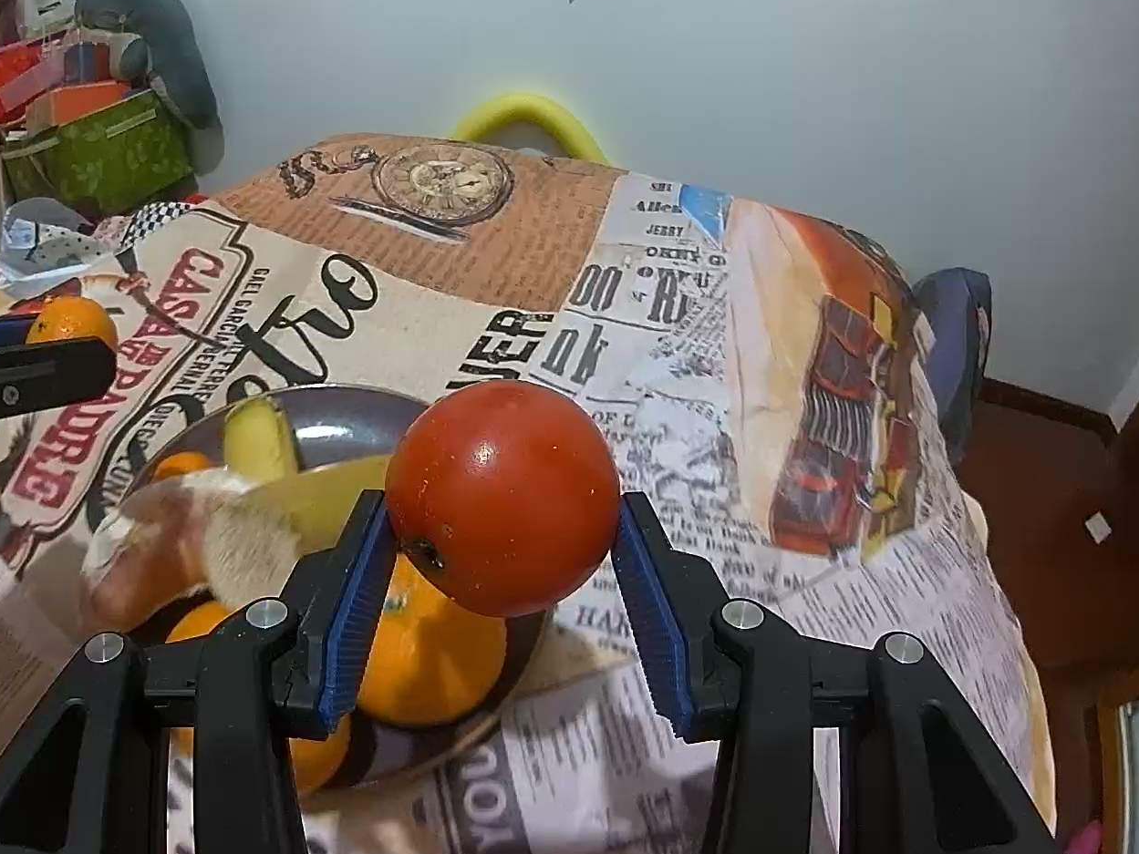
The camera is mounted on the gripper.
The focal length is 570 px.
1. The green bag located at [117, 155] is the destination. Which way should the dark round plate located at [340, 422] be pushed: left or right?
Left
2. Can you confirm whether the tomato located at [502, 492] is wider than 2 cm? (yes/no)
Yes
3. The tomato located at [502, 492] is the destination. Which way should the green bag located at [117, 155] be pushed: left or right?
Right
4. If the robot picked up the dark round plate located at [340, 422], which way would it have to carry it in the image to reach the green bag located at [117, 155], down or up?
Up
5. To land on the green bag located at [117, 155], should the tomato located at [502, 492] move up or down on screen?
Up
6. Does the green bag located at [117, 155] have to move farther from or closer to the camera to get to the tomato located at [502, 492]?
Closer
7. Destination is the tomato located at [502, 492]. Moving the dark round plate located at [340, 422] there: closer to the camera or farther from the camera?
Closer
